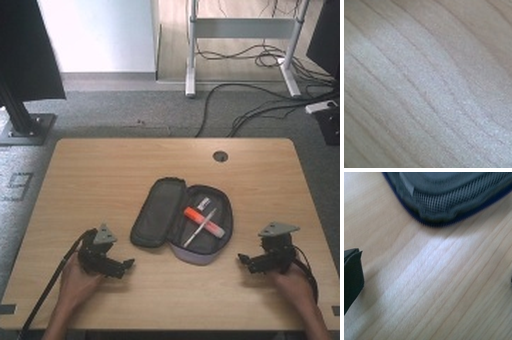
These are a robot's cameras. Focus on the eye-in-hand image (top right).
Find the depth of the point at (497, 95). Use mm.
about 101 mm

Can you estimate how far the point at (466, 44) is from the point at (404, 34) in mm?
about 23 mm

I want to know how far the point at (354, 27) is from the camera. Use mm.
about 112 mm

